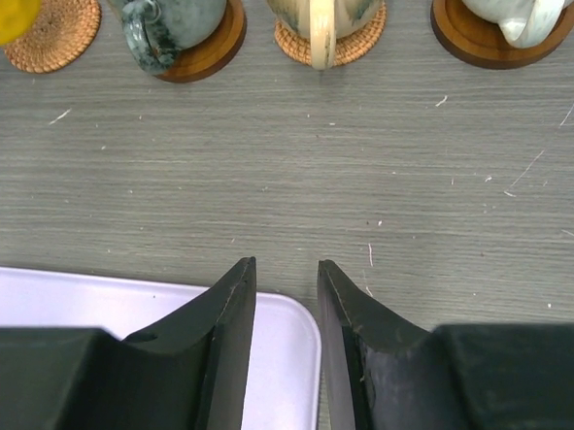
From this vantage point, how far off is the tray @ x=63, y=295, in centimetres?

30.7 centimetres

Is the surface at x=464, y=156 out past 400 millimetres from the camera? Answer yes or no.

no

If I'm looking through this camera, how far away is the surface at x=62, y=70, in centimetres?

37.5 centimetres

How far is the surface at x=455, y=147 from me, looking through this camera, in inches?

11.4 inches

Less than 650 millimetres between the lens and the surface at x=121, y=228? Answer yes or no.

yes

